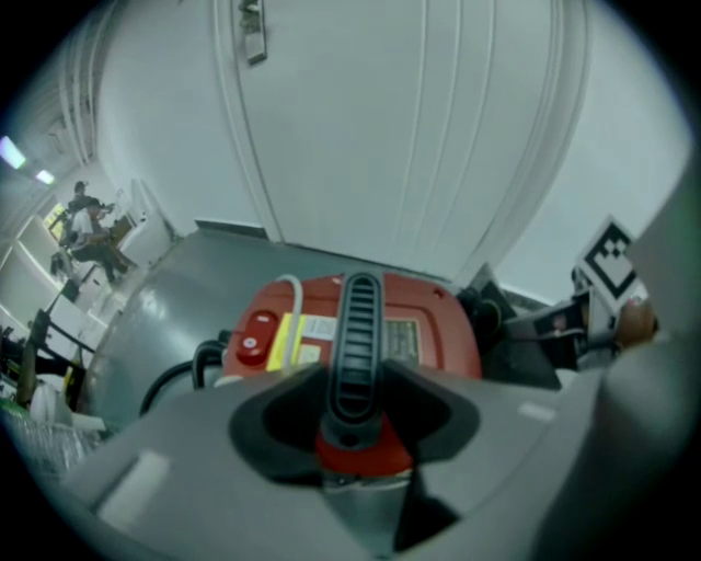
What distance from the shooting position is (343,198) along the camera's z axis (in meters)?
0.561

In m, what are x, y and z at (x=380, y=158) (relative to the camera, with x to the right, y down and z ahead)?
(0.086, -0.360, 0.417)

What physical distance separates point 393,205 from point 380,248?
20.1cm

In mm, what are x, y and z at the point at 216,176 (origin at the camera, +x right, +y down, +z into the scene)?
(-730, -561, 654)

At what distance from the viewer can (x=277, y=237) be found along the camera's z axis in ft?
2.734

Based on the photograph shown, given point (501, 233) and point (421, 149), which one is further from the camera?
point (501, 233)

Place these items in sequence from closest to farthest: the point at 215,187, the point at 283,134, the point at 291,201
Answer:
the point at 283,134
the point at 291,201
the point at 215,187

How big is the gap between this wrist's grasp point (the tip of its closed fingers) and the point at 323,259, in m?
0.706

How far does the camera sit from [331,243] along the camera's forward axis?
0.755m

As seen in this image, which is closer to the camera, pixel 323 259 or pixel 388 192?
pixel 388 192

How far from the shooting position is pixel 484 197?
1.280 feet

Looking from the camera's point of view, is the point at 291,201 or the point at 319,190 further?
the point at 291,201

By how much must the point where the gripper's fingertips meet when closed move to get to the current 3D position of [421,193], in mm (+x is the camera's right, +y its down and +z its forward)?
(211, -328, 351)

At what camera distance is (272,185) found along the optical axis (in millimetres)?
597

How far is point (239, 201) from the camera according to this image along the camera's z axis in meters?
0.749

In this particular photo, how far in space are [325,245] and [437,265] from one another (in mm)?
516

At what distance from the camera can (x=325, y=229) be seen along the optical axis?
0.697 meters

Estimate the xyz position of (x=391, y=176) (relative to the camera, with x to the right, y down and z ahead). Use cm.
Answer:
(12.3, -31.9, 45.1)

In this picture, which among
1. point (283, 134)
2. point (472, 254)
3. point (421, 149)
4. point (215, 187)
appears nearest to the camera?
point (421, 149)

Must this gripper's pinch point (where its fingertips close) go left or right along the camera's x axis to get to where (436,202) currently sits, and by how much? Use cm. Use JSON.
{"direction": "right", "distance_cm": 26.4}

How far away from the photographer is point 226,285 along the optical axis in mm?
718

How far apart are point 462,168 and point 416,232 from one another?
267mm

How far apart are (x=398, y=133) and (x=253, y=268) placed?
32.69 inches

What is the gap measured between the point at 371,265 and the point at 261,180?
2.031 ft

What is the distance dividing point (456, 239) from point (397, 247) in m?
0.230

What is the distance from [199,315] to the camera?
0.619 metres
